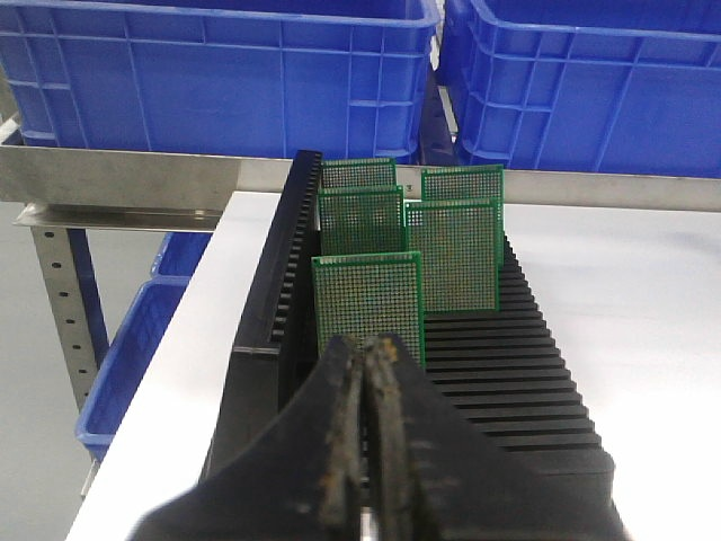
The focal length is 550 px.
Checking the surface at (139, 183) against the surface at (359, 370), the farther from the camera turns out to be the surface at (139, 183).
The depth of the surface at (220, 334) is 14.9 inches.
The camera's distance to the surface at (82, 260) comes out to 30.6 inches.
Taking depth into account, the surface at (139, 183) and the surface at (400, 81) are 11.4 inches apart.
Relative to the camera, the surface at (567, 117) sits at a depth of 21.7 inches.
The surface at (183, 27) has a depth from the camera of 19.3 inches.
